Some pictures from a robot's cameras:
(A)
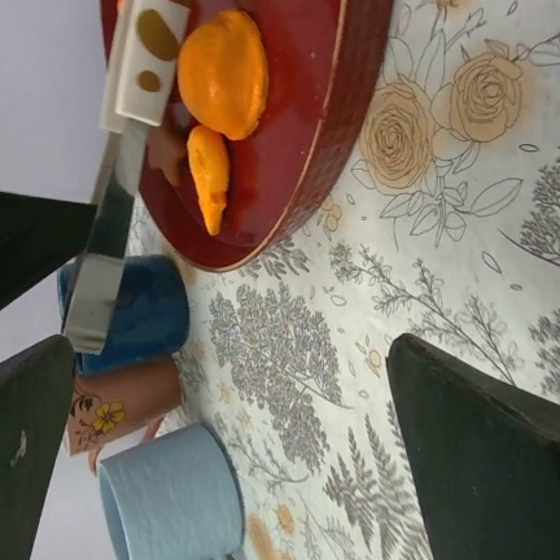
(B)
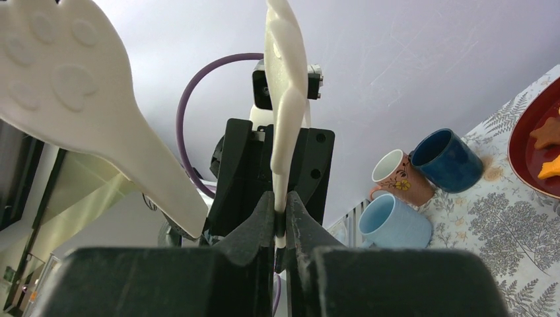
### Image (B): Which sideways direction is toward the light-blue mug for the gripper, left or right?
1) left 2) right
2

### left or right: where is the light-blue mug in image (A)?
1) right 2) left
2

